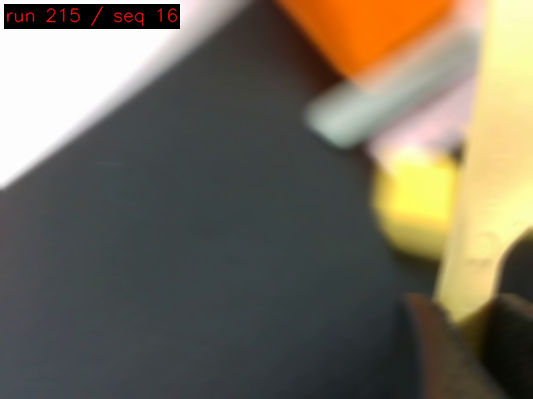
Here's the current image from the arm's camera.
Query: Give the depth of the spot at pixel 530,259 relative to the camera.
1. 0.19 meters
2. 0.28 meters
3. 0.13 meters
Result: 2
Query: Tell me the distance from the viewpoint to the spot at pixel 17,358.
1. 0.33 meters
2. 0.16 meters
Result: 1
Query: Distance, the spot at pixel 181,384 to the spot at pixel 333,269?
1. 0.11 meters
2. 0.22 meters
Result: 1
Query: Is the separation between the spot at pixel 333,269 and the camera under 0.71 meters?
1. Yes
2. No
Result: 1
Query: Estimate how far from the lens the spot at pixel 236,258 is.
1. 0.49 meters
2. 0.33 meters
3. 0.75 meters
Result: 2
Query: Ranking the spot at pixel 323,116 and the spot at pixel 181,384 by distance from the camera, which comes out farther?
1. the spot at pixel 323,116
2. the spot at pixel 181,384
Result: 1
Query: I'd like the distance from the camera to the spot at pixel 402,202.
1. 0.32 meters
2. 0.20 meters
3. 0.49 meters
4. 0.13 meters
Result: 1
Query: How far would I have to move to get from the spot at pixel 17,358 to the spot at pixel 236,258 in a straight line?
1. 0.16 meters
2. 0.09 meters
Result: 1
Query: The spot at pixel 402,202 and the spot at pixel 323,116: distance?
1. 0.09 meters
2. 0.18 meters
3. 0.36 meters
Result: 1
